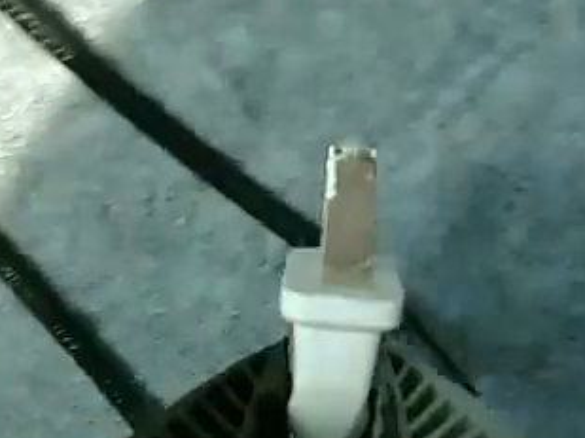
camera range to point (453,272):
0.163 m
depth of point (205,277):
0.170 m
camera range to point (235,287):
0.170 m
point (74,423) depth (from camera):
0.187 m
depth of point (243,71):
0.154 m
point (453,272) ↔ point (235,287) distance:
0.043 m
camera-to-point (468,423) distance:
0.102 m
